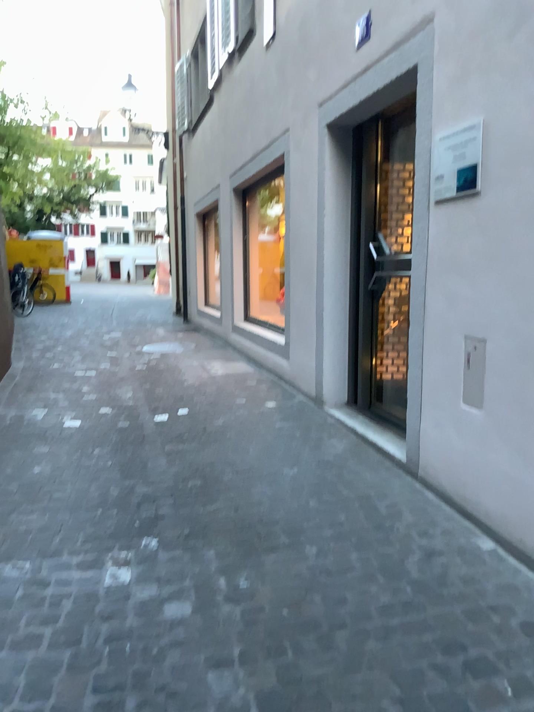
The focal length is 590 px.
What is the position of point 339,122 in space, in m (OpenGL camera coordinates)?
(0.51, 1.56, -4.09)

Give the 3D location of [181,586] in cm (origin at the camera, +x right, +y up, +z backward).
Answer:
(-32, -90, -224)

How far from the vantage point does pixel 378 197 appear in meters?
4.00

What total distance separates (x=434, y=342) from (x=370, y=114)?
1692 mm

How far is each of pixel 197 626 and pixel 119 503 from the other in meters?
1.09

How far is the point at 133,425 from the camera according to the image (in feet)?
14.1

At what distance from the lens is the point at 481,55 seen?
2.42 meters

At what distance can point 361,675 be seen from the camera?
176 cm

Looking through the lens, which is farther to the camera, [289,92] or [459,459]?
[289,92]

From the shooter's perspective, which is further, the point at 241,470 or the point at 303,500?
the point at 241,470

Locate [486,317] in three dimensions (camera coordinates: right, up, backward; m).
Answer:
(0.92, 0.13, -2.47)

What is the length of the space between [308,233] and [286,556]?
106 inches

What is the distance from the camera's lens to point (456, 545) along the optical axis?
2488mm

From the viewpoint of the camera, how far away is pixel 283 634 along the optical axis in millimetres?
1961

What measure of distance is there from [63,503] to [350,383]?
7.30 ft

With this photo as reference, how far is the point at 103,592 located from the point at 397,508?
1.39m

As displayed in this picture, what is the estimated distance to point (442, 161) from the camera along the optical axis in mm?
2727

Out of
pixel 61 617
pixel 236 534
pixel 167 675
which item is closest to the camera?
pixel 167 675

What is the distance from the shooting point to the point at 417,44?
2.95 m

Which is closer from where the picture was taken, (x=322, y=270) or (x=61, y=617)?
(x=61, y=617)

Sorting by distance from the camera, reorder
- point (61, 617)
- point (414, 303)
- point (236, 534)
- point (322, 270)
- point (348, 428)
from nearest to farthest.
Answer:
1. point (61, 617)
2. point (236, 534)
3. point (414, 303)
4. point (348, 428)
5. point (322, 270)

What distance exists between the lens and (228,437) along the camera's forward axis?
13.2ft

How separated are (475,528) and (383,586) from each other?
63 cm
